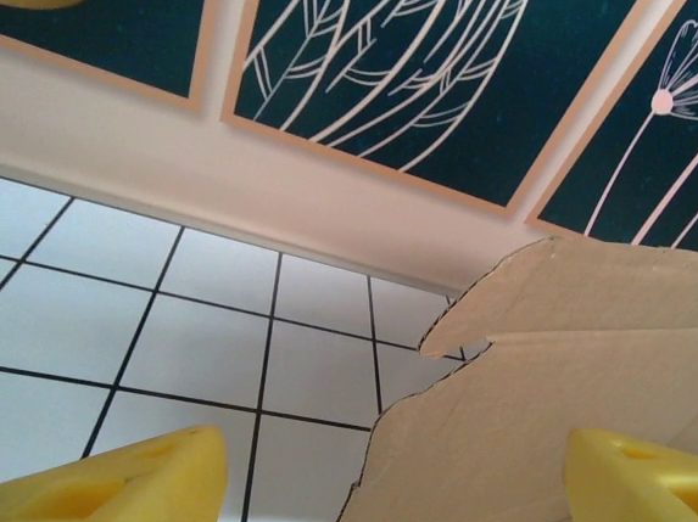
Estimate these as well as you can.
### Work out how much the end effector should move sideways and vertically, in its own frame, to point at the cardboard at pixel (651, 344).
11.2 cm to the right, 4.7 cm down

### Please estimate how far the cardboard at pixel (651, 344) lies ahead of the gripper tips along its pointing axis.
About 10.5 cm

